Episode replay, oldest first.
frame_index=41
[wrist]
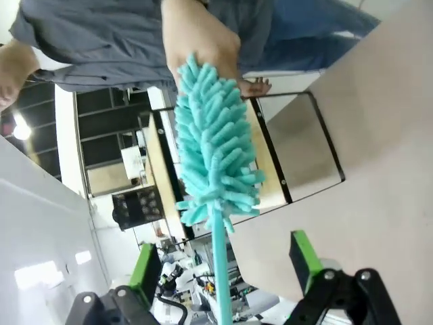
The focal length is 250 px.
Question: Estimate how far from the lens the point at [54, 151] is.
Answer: The point at [54, 151] sits about 415 cm away.

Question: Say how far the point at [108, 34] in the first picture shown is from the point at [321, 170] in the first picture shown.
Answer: Roughly 59 cm.

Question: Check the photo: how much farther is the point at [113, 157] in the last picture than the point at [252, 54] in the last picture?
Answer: 395 cm behind.

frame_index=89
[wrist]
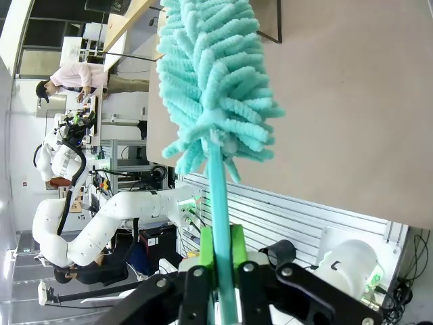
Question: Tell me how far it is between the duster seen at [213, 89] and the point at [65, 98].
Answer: The distance is about 474 cm.

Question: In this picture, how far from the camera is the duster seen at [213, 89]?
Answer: I'd estimate 13 cm.

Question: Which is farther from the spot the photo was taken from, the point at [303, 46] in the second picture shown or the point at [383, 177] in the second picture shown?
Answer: I think the point at [303, 46] in the second picture shown.

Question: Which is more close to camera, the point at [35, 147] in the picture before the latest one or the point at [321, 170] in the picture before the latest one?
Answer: The point at [321, 170] in the picture before the latest one is closer.

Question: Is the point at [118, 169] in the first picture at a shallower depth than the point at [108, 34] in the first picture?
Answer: No

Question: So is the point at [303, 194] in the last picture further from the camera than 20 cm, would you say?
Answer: Yes

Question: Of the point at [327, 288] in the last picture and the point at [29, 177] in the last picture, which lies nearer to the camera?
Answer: Pretty sure it's the point at [327, 288] in the last picture.

